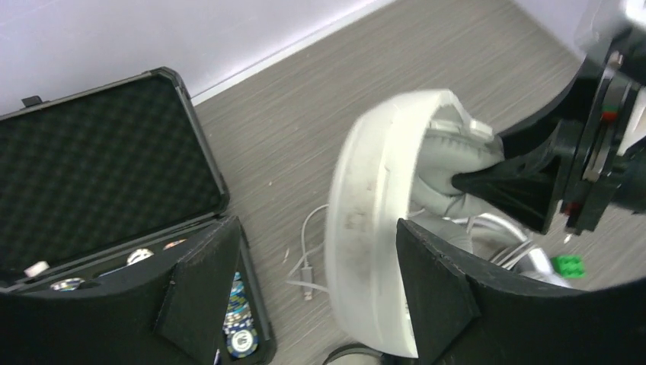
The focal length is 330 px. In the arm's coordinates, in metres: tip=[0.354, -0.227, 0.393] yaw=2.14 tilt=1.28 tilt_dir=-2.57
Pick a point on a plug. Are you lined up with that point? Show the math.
Plug: at (305, 270)
Spot straight below the gripper: (323, 295)
Gap right in the picture ≈ -0.027 m
Gap up in the picture ≈ 0.035 m
Picture right, in the arm's axes = (cos(yaw), sin(yaw)) = (cos(2.14), sin(2.14)) = (-0.539, 0.842)
Picture up, in the arm's axes = (-sin(yaw), cos(yaw)) = (-0.842, -0.539)
Move = gap right · picture right + gap up · picture up = -0.027 · (-0.539, 0.842) + 0.035 · (-0.842, -0.539) = (-0.015, -0.042) m
Target = tip + move = (0.354, -0.227) + (-0.015, -0.042) = (0.339, -0.269) m
Distance to move = √((-0.015)² + (-0.042)²) = 0.045 m
Lined up (within 0.02 m)? 0.045 ≥ 0.02, so no
